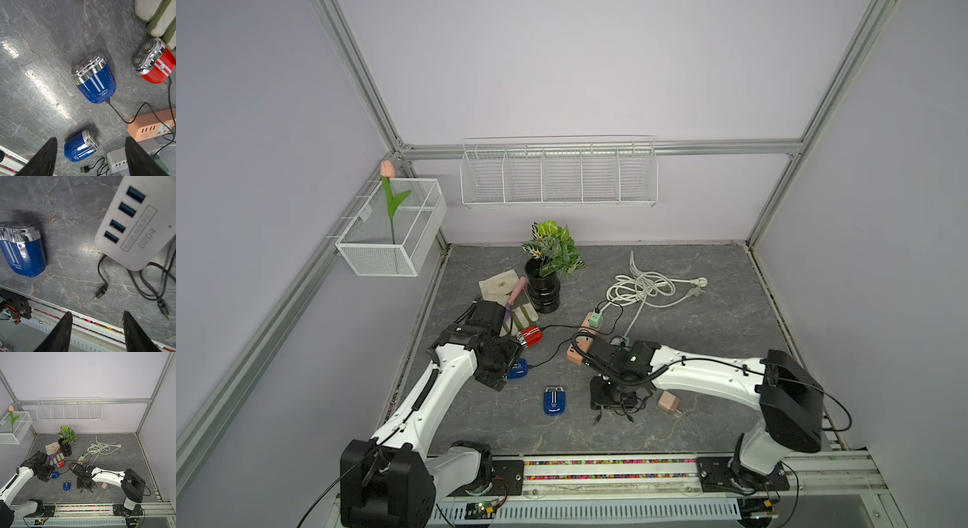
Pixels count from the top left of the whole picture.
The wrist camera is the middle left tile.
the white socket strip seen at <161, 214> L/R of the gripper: right
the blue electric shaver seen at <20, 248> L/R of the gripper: left
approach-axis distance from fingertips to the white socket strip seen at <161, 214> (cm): 1.2
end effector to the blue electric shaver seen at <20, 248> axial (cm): 4.9
